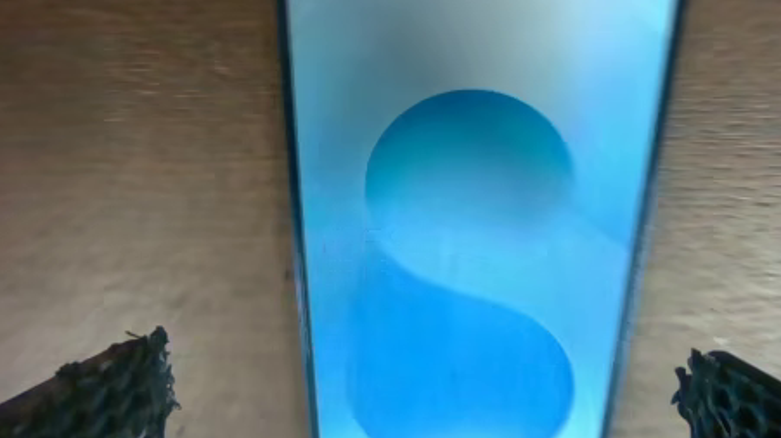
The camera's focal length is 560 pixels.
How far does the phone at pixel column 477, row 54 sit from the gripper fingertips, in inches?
2.4in.
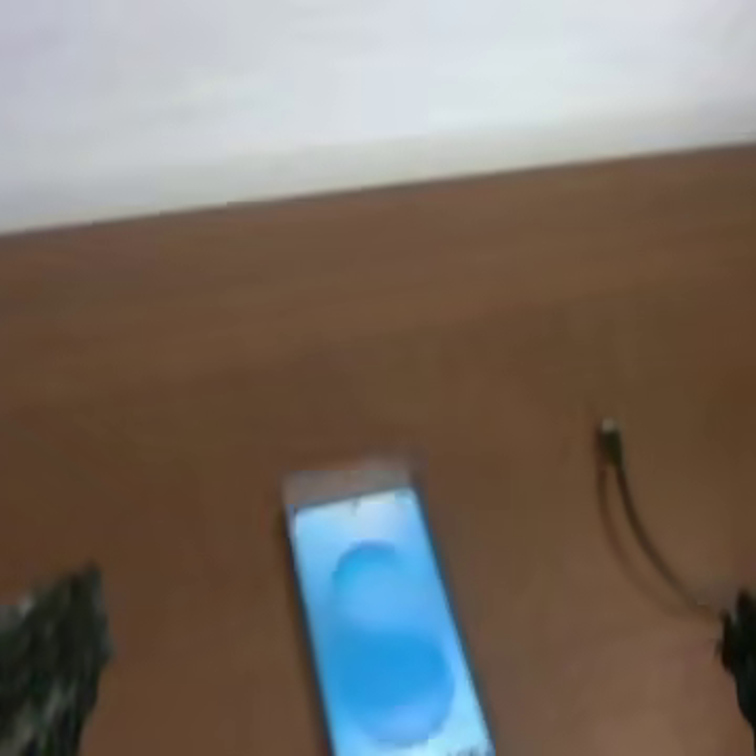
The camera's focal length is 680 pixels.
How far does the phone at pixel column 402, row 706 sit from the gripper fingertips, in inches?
10.6in.
